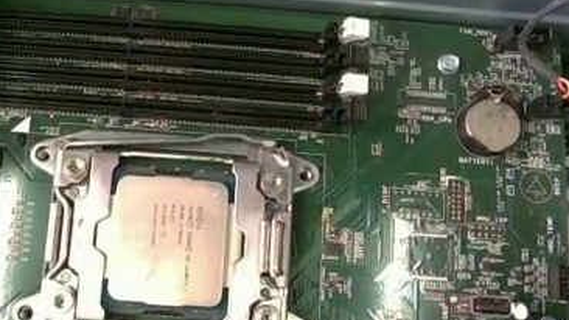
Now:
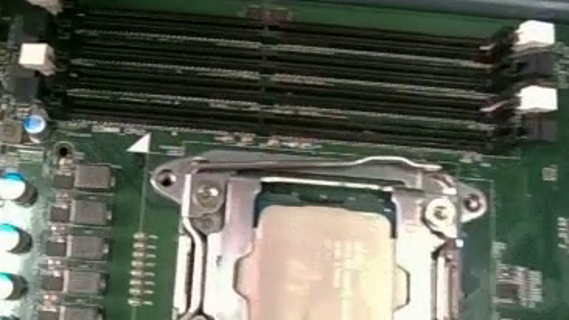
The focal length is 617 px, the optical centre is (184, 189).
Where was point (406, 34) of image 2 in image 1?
[253, 30]
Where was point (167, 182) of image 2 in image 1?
[44, 157]
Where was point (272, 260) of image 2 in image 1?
[128, 222]
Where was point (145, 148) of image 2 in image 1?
[26, 128]
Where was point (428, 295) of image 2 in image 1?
[260, 252]
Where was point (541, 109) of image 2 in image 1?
[355, 93]
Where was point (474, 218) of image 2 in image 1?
[308, 187]
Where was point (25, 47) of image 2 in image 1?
out of view
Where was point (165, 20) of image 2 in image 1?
[45, 20]
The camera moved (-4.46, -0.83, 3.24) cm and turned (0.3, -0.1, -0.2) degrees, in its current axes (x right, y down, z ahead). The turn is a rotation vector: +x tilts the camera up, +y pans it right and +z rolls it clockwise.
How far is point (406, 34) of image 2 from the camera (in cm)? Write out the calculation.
Match in image 1: (253, 30)
Lens distortion: small
With the camera's turn undone = (253, 30) rotated by (-0.3, 0.1, 0.2) degrees = (255, 34)
Disparity in x = 255 - 406 = -151 px
Pixels from centre = 255 - 184 = 71 px
Depth = (focal length * move right - pixels from centre * move ahead) / disparity = (617 * (-4.46) - 71 * 3.24) / (-151) = (-2751.82 - 230.04) / (-151) = -2981.86 / (-151) = 19.7 cm
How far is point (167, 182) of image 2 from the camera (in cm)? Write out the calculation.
Match in image 1: (44, 157)
Lens distortion: small
With the camera's turn undone = (44, 157) rotated by (-0.3, 0.1, 0.2) degrees = (45, 160)
Disparity in x = 45 - 167 = -122 px
Pixels from centre = 45 - 184 = -139 px
Depth = (focal length * move right - pixels from centre * move ahead) / disparity = (617 * (-4.46) - (-139) * 3.24) / (-122) = (-2751.82 - (-450.36)) / (-122) = -2301.46 / (-122) = 18.9 cm
